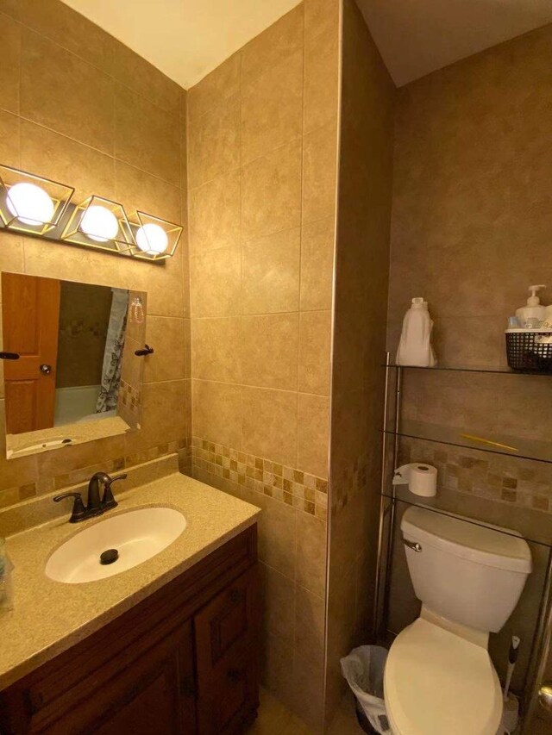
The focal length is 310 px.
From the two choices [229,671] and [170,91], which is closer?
[229,671]

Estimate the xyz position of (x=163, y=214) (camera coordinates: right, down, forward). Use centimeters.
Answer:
(-49, -67, 134)

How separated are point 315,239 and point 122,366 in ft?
2.92

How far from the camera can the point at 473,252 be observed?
1.22 metres

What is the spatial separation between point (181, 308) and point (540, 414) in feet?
4.95

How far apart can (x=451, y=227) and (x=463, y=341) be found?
1.56 ft

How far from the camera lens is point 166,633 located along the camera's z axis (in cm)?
83

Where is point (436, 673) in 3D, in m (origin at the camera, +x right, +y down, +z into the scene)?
(0.53, 1.01, 1.01)

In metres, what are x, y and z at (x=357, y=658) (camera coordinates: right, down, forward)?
(0.33, 1.17, 1.23)

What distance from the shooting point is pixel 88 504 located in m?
1.10

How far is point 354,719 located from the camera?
1.22 meters

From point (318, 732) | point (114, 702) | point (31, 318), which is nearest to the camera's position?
point (114, 702)

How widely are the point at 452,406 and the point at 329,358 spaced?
668mm

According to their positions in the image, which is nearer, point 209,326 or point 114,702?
point 114,702

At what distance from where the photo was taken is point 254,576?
3.63 ft

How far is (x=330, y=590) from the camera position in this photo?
110 cm

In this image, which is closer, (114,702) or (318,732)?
(114,702)

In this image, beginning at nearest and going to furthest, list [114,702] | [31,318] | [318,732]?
[114,702]
[31,318]
[318,732]

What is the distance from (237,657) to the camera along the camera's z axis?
1059mm

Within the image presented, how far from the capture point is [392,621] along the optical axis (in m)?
1.50

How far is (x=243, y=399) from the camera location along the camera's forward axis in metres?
1.28

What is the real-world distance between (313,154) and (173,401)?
1127mm

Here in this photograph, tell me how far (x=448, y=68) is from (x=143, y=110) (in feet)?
4.11
